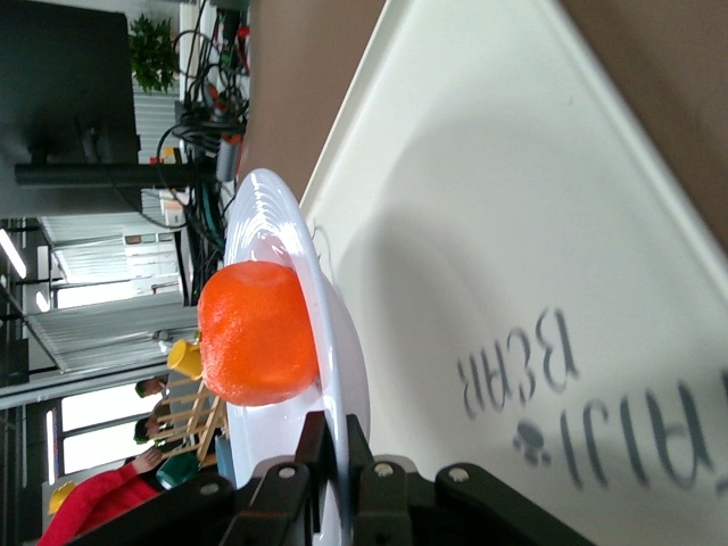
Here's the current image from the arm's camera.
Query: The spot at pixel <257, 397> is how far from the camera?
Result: 21.2 centimeters.
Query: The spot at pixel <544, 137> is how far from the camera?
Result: 16.7 centimeters.
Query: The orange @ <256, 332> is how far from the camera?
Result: 20.5 centimeters.
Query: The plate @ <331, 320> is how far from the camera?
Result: 15.0 centimeters.
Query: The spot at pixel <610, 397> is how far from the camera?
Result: 15.6 centimeters.
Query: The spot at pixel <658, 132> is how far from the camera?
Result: 13.5 centimeters.
